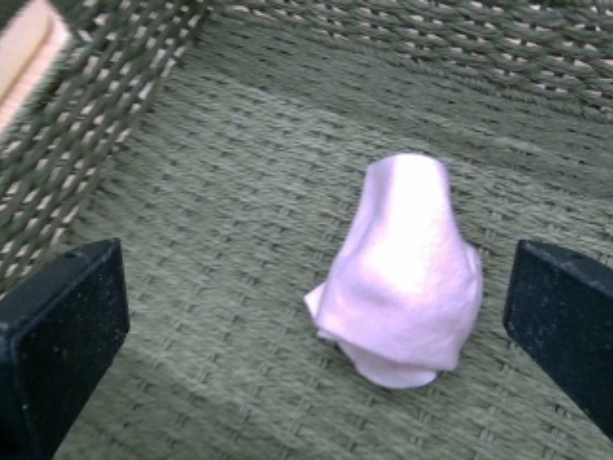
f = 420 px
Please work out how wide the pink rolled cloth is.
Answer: approx. 6.1 cm
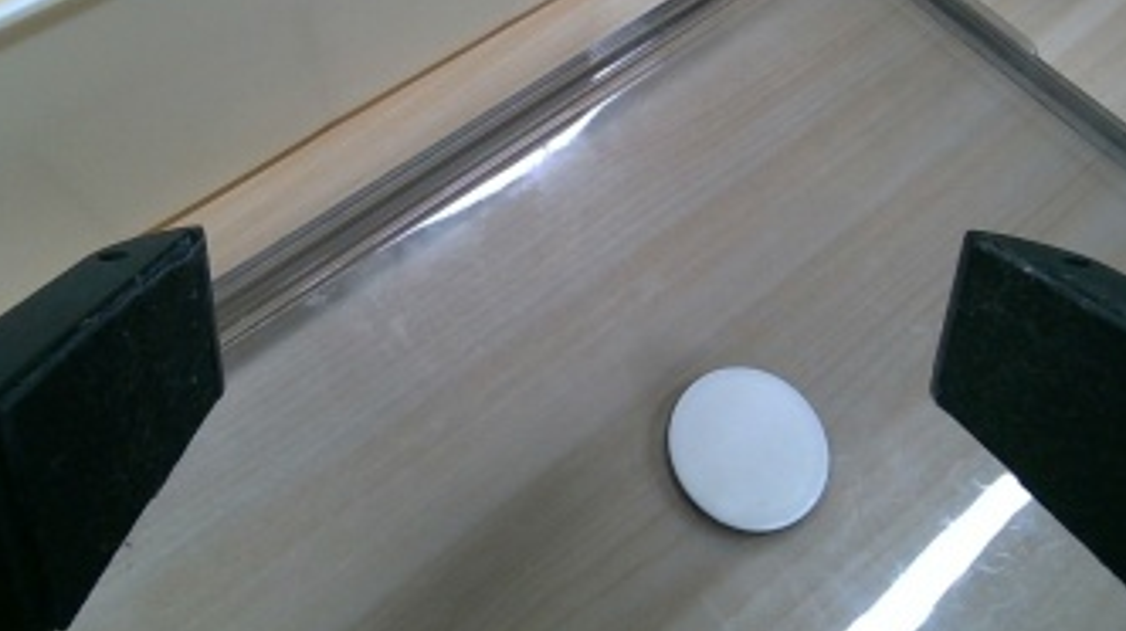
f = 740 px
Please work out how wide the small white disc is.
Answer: approx. 3.5 cm
